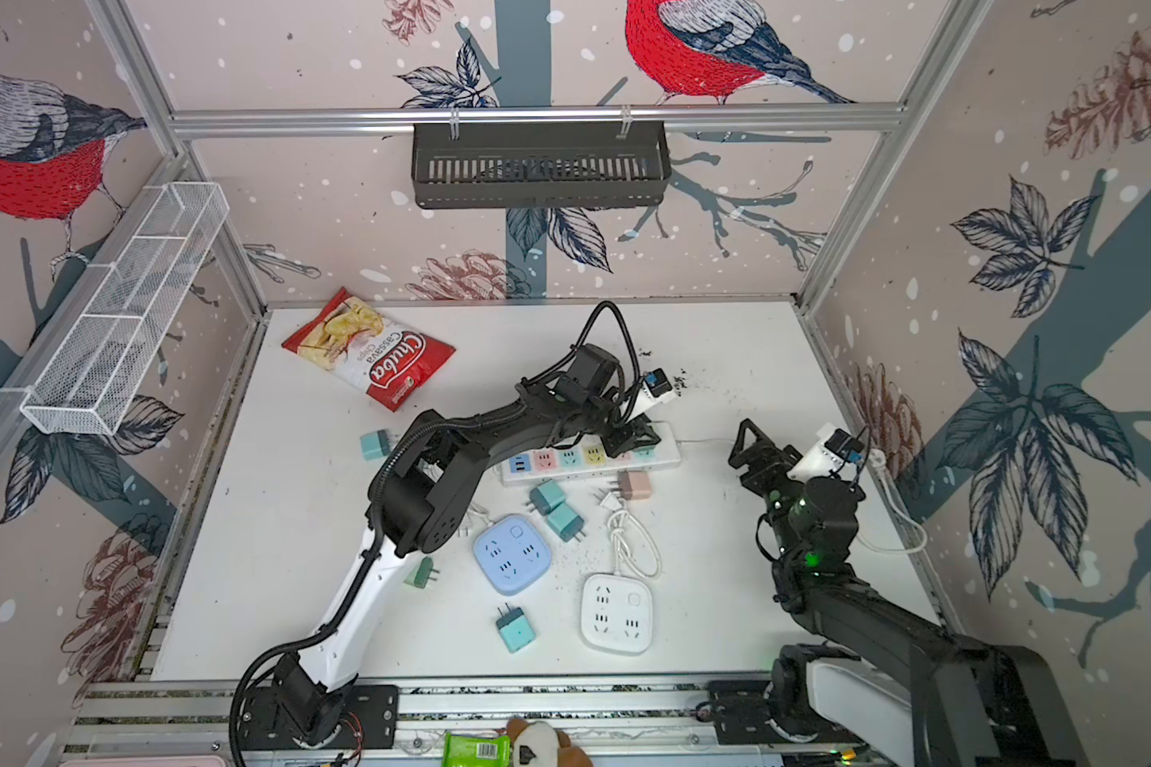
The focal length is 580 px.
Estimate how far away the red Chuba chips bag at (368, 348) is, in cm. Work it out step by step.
Opposite edges: (349, 381), (387, 315)
True size ≈ 15.5 cm
Size in the image = √((387 − 349)² + (381 − 315)²) = 76 px
Distance = focal length × true size / size in the image = 580 × 15.5 / 76 = 118.3 cm
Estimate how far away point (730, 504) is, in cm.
93.6
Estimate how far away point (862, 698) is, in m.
0.559
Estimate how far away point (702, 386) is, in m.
1.093
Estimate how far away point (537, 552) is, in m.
0.860
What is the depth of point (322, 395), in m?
1.099
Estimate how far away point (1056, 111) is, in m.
0.675
